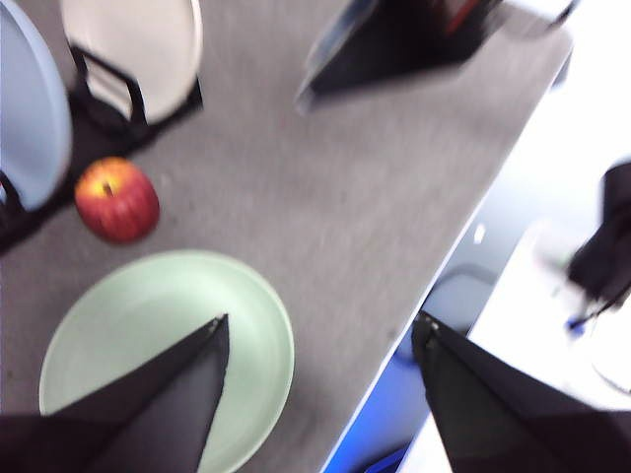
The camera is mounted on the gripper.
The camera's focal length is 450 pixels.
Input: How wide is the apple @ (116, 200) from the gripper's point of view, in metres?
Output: 0.069 metres
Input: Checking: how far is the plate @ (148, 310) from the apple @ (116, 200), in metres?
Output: 0.105 metres
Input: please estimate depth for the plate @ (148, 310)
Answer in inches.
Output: 16.3 inches
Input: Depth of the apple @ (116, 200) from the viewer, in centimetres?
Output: 40.6 centimetres
